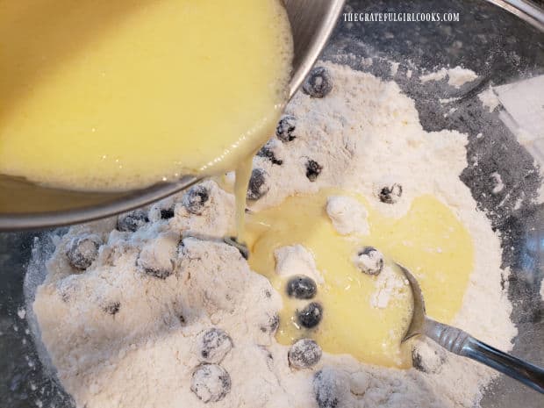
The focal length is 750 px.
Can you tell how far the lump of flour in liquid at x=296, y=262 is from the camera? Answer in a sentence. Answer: From the lens, the lump of flour in liquid at x=296, y=262 is about 27.8 centimetres away.
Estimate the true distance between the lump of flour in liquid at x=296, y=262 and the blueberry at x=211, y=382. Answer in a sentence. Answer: A string stretched from the lump of flour in liquid at x=296, y=262 to the blueberry at x=211, y=382 would measure 5.5 centimetres.
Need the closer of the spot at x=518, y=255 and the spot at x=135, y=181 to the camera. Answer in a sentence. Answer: Between the spot at x=518, y=255 and the spot at x=135, y=181, the lens is nearest to the spot at x=135, y=181.
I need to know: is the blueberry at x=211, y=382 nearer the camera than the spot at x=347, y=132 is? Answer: Yes.
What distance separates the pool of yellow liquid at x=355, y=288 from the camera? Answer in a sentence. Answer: The picture puts the pool of yellow liquid at x=355, y=288 at a depth of 28.0 centimetres.
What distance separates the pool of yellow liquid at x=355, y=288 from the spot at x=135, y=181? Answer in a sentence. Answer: The spot at x=135, y=181 lies at a distance from the pool of yellow liquid at x=355, y=288 of about 11.3 centimetres.
